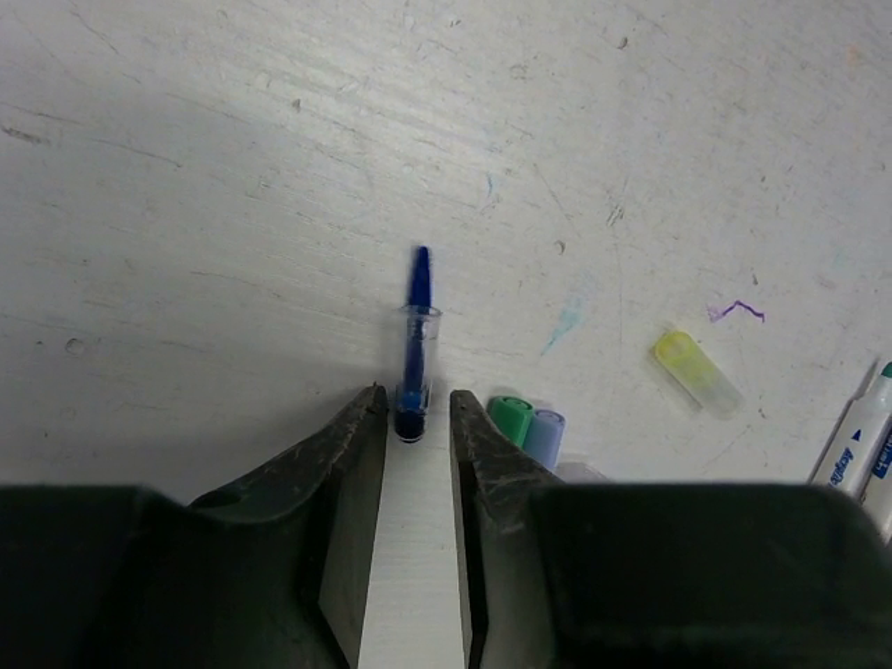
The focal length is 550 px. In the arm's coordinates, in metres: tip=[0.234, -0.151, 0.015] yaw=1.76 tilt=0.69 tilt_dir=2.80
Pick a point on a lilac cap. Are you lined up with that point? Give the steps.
Lilac cap: at (544, 435)
Where the gripper would land if lowered vertically: (415, 400)
Gap right in the picture ≈ 0.040 m
Gap up in the picture ≈ -0.017 m
Picture right, in the arm's axes = (cos(yaw), sin(yaw)) = (cos(1.76), sin(1.76)) = (-0.188, 0.982)
Picture up, in the arm's axes = (-sin(yaw), cos(yaw)) = (-0.982, -0.188)
Move = gap right · picture right + gap up · picture up = 0.040 · (-0.188, 0.982) + (-0.017) · (-0.982, -0.188) = (0.009, 0.042) m
New position = tip + move = (0.234, -0.151) + (0.009, 0.042) = (0.243, -0.109) m
Length of the move = √(0.009² + 0.042²) = 0.043 m
Lined up (within 0.02 m)? 0.043 ≥ 0.02, so no
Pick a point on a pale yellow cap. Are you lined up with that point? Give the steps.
Pale yellow cap: at (694, 372)
Where the gripper would land if lowered vertically: (415, 400)
Gap right in the picture ≈ 0.096 m
Gap up in the picture ≈ -0.004 m
Picture right, in the arm's axes = (cos(yaw), sin(yaw)) = (cos(1.76), sin(1.76)) = (-0.188, 0.982)
Picture up, in the arm's axes = (-sin(yaw), cos(yaw)) = (-0.982, -0.188)
Move = gap right · picture right + gap up · picture up = 0.096 · (-0.188, 0.982) + (-0.004) · (-0.982, -0.188) = (-0.014, 0.095) m
New position = tip + move = (0.234, -0.151) + (-0.014, 0.095) = (0.220, -0.056) m
Length of the move = √((-0.014)² + 0.095²) = 0.096 m
Lined up (within 0.02 m)? 0.096 ≥ 0.02, so no
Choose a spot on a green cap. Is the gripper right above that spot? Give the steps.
Green cap: at (509, 416)
Where the gripper would land if lowered vertically: (415, 400)
Gap right in the picture ≈ 0.028 m
Gap up in the picture ≈ -0.008 m
Picture right, in the arm's axes = (cos(yaw), sin(yaw)) = (cos(1.76), sin(1.76)) = (-0.188, 0.982)
Picture up, in the arm's axes = (-sin(yaw), cos(yaw)) = (-0.982, -0.188)
Move = gap right · picture right + gap up · picture up = 0.028 · (-0.188, 0.982) + (-0.008) · (-0.982, -0.188) = (0.003, 0.029) m
New position = tip + move = (0.234, -0.151) + (0.003, 0.029) = (0.237, -0.122) m
Length of the move = √(0.003² + 0.029²) = 0.029 m
Lined up (within 0.02 m)? 0.029 ≥ 0.02, so no
